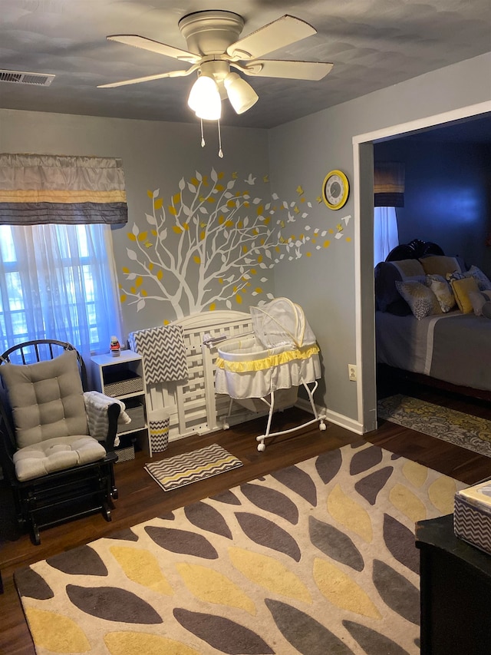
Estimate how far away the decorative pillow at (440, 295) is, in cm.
506.6
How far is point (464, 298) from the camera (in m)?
4.988
